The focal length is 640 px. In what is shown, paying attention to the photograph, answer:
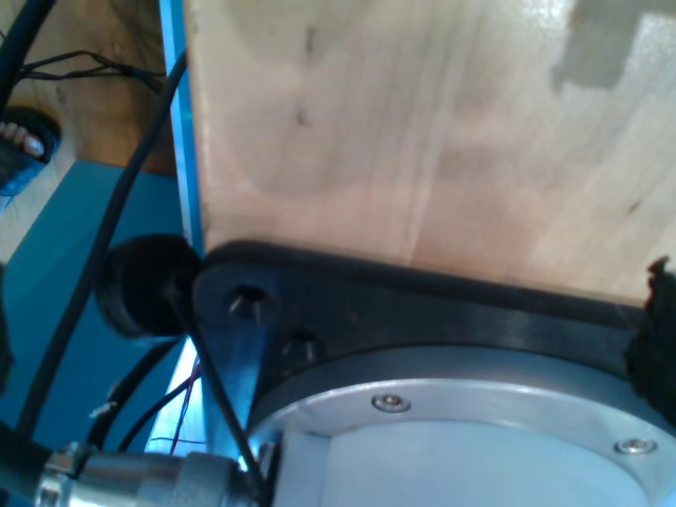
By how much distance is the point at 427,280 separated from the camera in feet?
0.436

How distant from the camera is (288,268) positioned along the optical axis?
133mm

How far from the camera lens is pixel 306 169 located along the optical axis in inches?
4.67

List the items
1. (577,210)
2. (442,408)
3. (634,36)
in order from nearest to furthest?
(634,36) → (577,210) → (442,408)

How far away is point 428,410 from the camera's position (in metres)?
0.140

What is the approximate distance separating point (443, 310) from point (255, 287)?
4.1 centimetres

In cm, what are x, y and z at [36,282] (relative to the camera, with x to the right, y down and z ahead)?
(-58.3, 4.8, 126.5)

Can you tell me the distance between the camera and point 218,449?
0.171 meters

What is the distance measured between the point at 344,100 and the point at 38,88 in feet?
4.630

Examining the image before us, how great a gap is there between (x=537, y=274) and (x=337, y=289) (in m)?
0.040

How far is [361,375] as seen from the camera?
0.447 ft

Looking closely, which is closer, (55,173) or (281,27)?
(281,27)

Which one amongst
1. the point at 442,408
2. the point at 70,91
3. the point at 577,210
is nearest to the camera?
the point at 577,210

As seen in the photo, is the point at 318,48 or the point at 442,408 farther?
the point at 442,408

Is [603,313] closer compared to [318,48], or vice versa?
[318,48]

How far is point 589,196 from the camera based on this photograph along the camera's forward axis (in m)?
0.115

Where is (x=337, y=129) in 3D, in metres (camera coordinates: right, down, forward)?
(0.000, -0.022, 0.112)

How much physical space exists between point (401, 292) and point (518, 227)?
26mm

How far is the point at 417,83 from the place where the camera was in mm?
103

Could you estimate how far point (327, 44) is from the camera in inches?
3.96

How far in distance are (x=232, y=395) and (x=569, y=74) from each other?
0.374ft

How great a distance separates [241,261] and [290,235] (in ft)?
0.039

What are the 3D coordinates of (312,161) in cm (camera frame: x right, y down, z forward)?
(-0.4, -1.8, 11.7)
